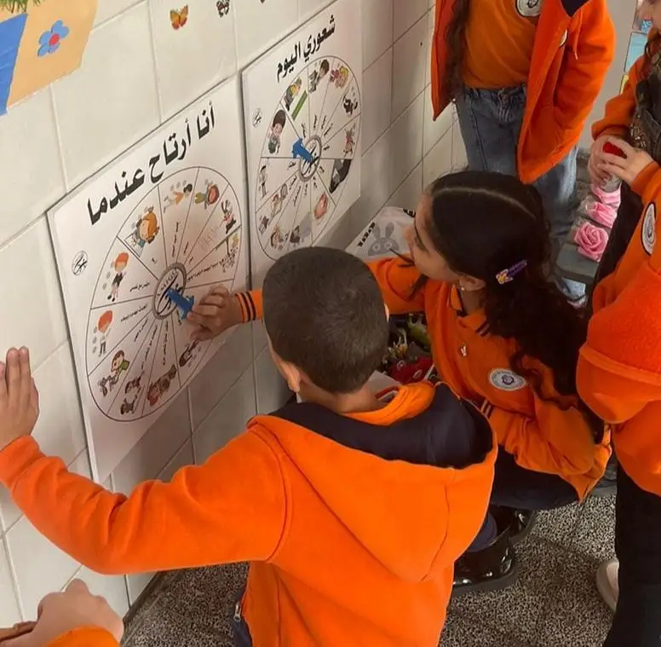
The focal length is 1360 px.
Query: At what distance from the camera does the black shoe located at (486, 568) appear? Measure in centimetres.
Result: 223 centimeters
Query: I need to know which of the point at (278, 330) and the point at (124, 420) is farther from the camera.
Result: the point at (124, 420)
Query: What's the as-the-crow-flies distance from the point at (355, 412) to the black shoe located at (486, 568)? Measure in centimetres.
Result: 64 centimeters
Query: Report the depth value at the point at (376, 398). Measure in centimetres.
Result: 174 centimeters
